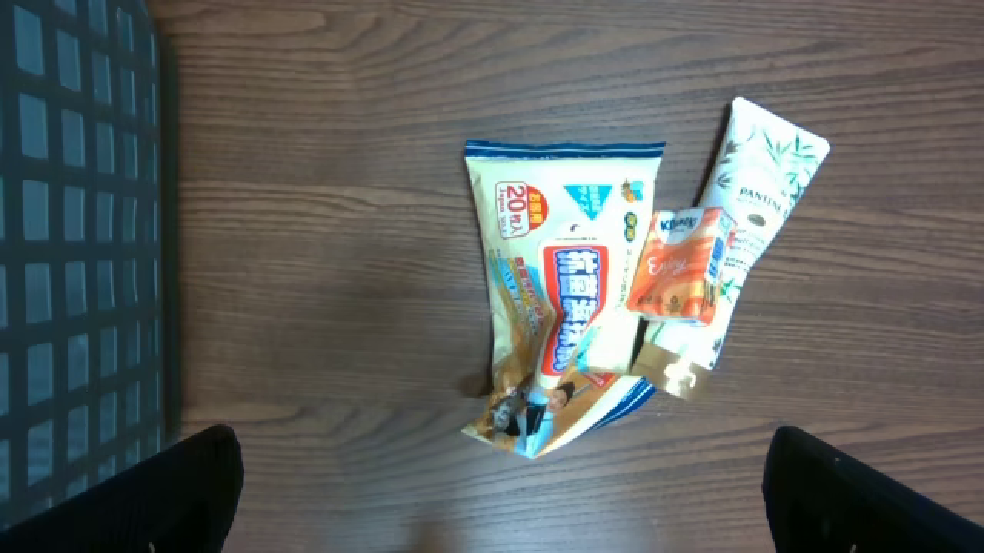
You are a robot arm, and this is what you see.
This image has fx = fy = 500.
Q: Would pushing the white Pantene tube at (771,155) toward the snack pouch at (565,192) send it rightward in this image?
[a] yes
[b] no
A: b
Q: From the camera's perspective, is 'to the left of the white Pantene tube at (771,155)' a wrong description of where the snack pouch at (565,192) is?
[a] yes
[b] no
A: b
Q: Do you agree or disagree: the gripper isn't to the right of the orange packet at (674,292) in the wrist camera image.
[a] agree
[b] disagree
A: a
Q: From the camera's view, which way would the orange packet at (674,292) have to be slid to move it toward the gripper, left or right?
[a] left
[b] right
A: a
